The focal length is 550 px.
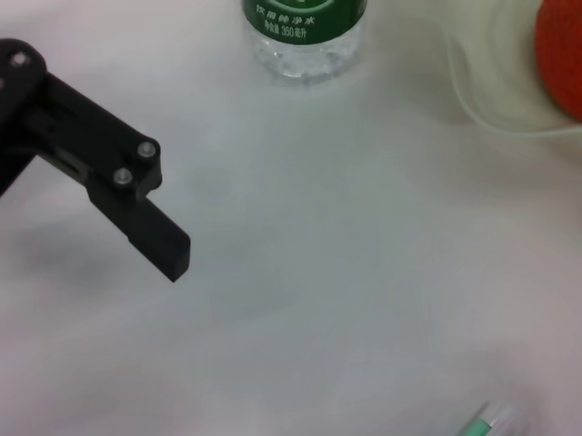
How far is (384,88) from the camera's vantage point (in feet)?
0.890

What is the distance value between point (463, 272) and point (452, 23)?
134mm

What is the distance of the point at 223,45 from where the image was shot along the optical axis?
286mm

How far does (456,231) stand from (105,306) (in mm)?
151

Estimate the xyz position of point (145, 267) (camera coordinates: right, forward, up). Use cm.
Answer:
(-6.5, 23.5, -2.1)

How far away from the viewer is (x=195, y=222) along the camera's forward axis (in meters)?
0.243

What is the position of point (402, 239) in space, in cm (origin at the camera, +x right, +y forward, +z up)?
(4.5, 23.7, -0.9)

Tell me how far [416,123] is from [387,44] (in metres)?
0.050

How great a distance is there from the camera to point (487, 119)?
261 mm

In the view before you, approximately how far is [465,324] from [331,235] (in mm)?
65

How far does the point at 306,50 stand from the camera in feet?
0.821

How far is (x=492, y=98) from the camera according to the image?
0.264 meters

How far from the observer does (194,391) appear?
0.213m

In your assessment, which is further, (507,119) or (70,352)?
(507,119)

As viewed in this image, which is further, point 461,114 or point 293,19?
point 461,114

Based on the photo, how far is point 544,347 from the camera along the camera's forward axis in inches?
8.51

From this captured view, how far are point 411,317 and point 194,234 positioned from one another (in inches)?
3.88

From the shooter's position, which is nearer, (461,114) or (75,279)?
(75,279)

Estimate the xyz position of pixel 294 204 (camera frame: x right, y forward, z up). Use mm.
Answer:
(-1, 246, 6)

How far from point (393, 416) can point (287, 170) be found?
0.375 ft

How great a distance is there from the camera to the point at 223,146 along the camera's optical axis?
260 mm
